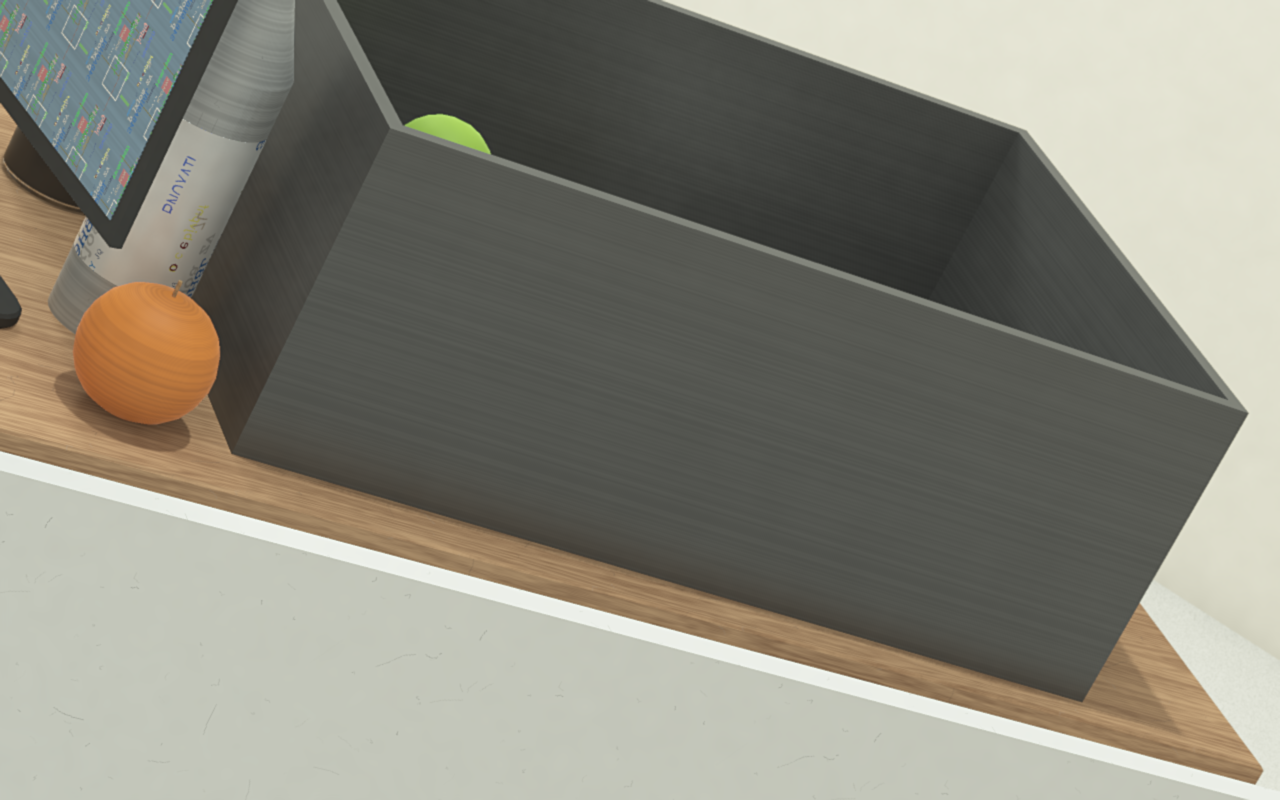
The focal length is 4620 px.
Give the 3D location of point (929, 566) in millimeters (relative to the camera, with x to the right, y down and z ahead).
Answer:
(178, 102, 2834)

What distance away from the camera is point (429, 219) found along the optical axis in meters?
2.617

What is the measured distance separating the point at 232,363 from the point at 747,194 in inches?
21.50

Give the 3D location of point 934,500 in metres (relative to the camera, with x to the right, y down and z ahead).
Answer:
(0.179, 0.061, 2.810)

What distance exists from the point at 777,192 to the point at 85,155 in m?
0.760

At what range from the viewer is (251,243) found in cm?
271.9

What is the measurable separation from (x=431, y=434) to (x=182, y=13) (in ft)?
1.192

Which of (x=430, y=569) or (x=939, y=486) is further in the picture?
(x=939, y=486)

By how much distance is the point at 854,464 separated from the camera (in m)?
2.781

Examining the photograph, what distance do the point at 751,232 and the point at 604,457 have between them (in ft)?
1.477

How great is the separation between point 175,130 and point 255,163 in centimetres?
32.0

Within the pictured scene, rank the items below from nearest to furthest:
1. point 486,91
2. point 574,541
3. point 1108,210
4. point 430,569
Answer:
1. point 430,569
2. point 574,541
3. point 486,91
4. point 1108,210

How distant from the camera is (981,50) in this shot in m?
5.930

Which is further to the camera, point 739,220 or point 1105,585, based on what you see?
point 739,220

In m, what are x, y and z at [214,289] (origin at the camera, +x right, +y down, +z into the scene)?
(-0.254, -0.066, 2.752)

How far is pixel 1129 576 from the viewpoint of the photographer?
9.450ft

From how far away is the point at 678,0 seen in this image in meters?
6.084

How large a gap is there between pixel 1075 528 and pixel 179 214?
0.594 metres

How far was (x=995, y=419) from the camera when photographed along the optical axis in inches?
109.97

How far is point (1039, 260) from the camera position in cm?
309.2

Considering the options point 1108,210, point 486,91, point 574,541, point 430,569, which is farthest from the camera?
point 1108,210

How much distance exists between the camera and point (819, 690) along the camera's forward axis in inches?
95.72
